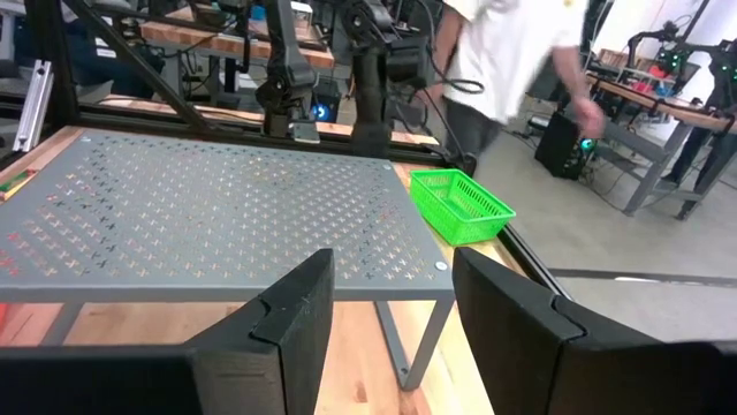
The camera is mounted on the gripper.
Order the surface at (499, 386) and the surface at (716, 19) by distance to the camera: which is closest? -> surface at (499, 386)
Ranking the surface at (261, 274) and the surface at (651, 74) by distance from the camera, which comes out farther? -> surface at (651, 74)
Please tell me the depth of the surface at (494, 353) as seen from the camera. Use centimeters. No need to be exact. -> 8
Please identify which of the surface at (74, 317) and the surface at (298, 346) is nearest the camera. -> surface at (298, 346)
